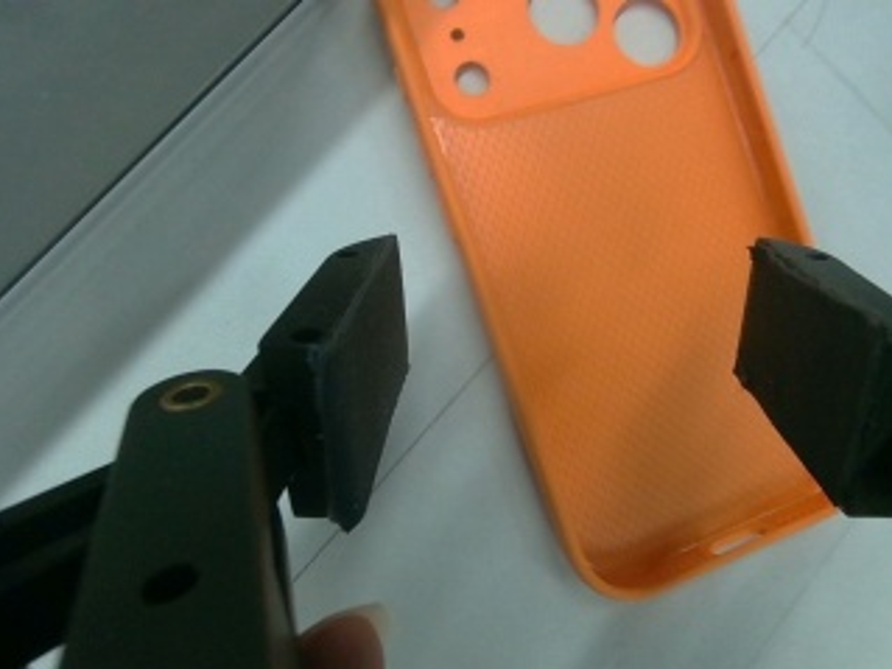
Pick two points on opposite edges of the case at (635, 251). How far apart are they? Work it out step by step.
True size ≈ 12.1 cm
Edges: (569, 44), (733, 558)
Size in the image = √((733 − 569)² + (558 − 44)²) = 540 px
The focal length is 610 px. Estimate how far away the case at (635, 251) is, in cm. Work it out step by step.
Distance = focal length × true size ÷ size in the image = 610 × 12.1 ÷ 540 = 13.7 cm
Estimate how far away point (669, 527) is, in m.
0.136
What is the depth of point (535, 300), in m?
0.132
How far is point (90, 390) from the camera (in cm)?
12.0
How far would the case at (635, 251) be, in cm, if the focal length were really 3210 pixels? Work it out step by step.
Distance = focal length × true size ÷ size in the image = 3210 × 12.1 ÷ 540 = 71.9 cm
